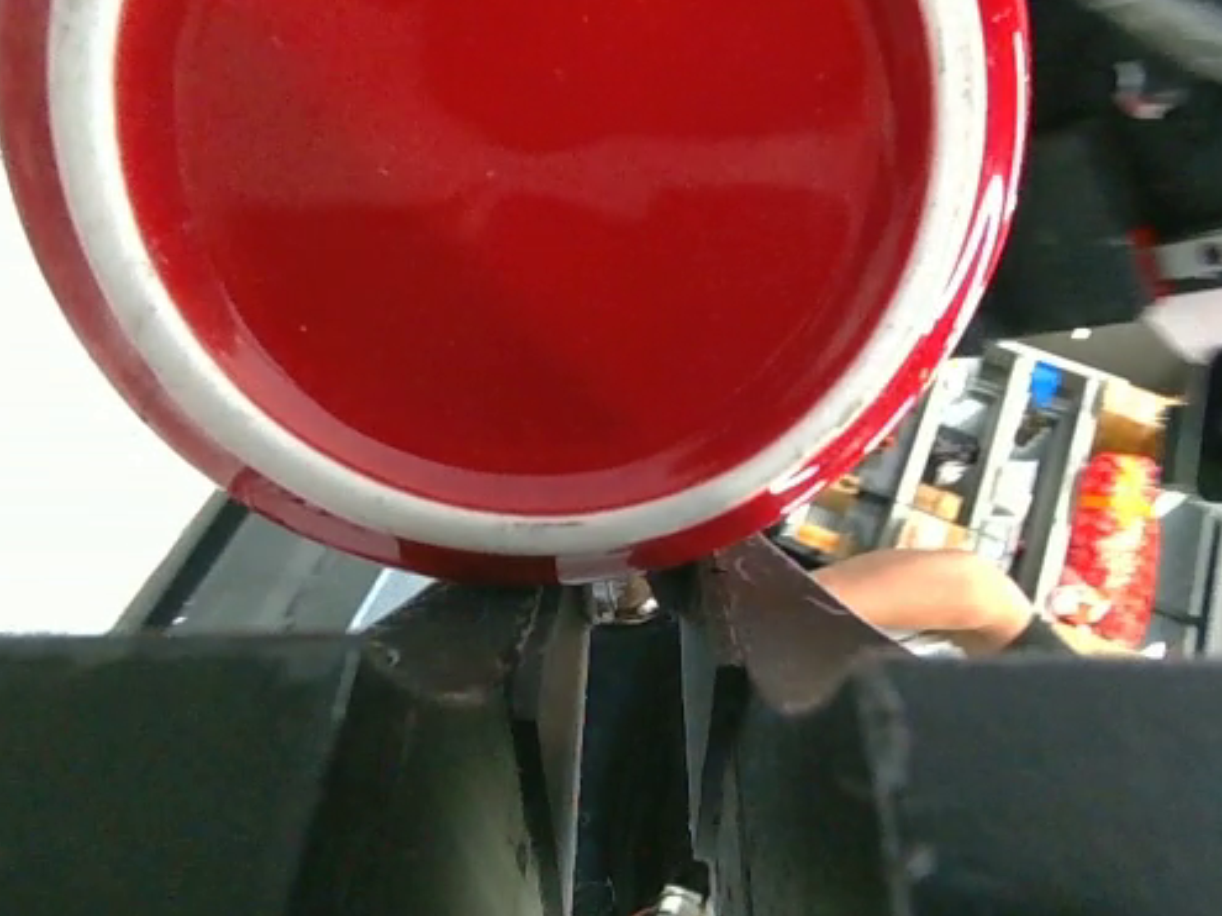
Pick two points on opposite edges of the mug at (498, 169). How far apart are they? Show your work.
Physical span ≈ 8.1 cm
Endpoints: (8, 169), (1018, 169)
Span in pixels = 1018 - 8 = 1010 px
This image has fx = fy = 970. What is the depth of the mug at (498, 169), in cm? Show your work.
Distance = focal length · physical span / span in pixels = 970 · 8.1 / 1010 = 7.8 cm
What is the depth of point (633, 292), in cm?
8.4
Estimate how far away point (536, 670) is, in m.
0.073
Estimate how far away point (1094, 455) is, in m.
3.421
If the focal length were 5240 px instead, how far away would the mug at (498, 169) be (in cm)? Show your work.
Distance = focal length · physical span / span in pixels = 5240 · 8.1 / 1010 = 42.0 cm
